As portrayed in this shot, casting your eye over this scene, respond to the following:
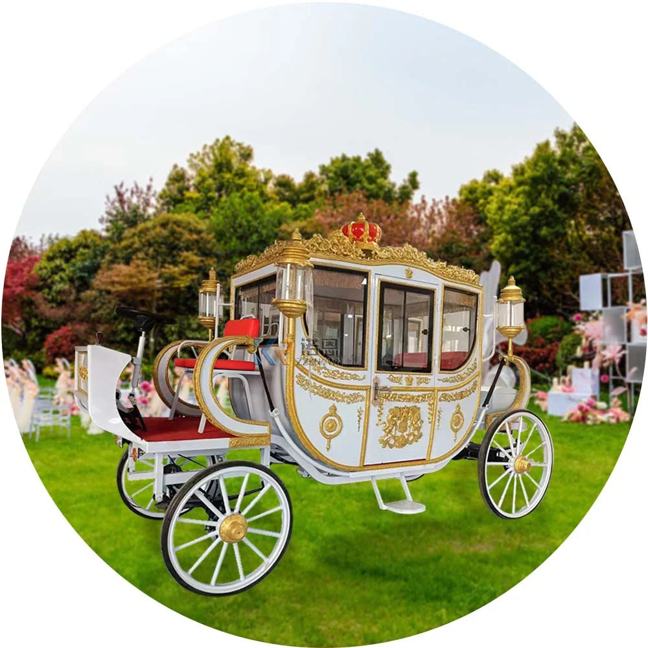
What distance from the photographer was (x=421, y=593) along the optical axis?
10.6ft

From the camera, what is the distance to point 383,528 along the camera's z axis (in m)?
3.76

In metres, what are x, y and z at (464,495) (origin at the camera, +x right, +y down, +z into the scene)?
(1.08, 1.31, 4.17)

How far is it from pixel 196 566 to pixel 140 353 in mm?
1202

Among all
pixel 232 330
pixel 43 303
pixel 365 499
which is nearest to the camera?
pixel 232 330

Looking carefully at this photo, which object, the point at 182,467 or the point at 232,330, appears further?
the point at 182,467

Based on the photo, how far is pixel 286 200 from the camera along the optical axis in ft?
23.5

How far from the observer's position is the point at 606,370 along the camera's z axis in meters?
4.49

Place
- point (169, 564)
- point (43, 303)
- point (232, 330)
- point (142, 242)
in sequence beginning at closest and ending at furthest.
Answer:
point (169, 564) < point (232, 330) < point (43, 303) < point (142, 242)

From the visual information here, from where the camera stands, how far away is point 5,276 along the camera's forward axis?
492cm

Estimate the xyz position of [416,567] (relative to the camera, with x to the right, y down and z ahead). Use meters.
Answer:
(0.59, 1.54, 3.44)

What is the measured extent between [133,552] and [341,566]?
131 cm

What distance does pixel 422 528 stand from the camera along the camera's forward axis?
150 inches

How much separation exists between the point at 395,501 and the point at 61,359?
3466mm

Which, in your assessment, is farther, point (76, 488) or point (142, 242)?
point (142, 242)

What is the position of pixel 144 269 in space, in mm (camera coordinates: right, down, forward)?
(-2101, -642, 6398)

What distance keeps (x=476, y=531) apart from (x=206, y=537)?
201 centimetres

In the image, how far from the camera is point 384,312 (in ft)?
11.5

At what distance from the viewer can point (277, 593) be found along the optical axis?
306 centimetres

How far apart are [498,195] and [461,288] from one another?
3.45 m

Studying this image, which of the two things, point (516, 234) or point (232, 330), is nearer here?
point (232, 330)

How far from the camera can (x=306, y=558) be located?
3.40 m

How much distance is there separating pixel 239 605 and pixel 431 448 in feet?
5.37
